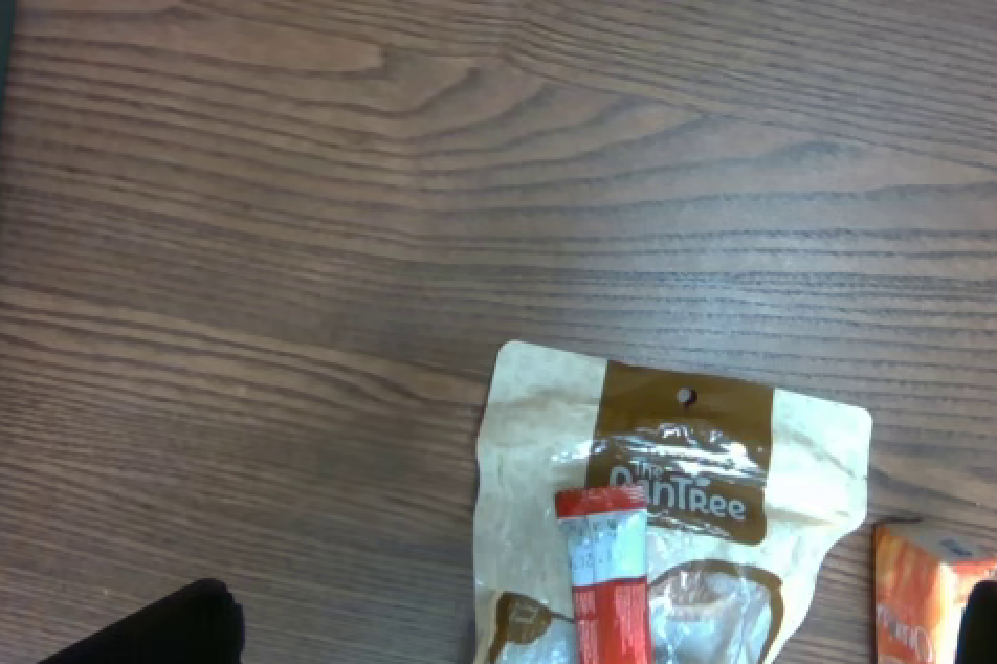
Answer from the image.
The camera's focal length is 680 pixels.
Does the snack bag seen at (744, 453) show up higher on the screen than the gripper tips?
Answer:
Yes.
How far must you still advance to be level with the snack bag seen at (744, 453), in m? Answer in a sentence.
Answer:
The snack bag seen at (744, 453) lies ahead of the gripper tips, along the gripper axis, by 0.155 meters.
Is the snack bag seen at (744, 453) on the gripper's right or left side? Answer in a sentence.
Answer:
Relative to my fingers, the snack bag seen at (744, 453) is on my right.
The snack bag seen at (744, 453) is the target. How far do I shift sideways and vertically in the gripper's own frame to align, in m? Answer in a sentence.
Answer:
To line the gripper up with the snack bag seen at (744, 453) in its own frame, it should move 0.060 meters right and 0.071 meters down.
